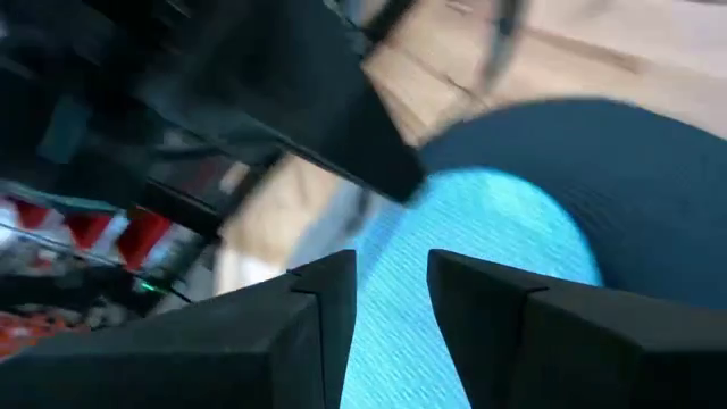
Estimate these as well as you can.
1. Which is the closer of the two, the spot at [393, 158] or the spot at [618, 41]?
The spot at [393, 158]
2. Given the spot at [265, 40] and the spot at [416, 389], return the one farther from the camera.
The spot at [416, 389]
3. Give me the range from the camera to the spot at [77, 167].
107 millimeters
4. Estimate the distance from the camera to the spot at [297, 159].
617 millimeters
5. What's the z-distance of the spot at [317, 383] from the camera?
63 millimeters
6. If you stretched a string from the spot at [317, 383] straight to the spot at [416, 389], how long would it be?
205 millimeters
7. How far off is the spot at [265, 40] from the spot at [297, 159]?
529 millimeters
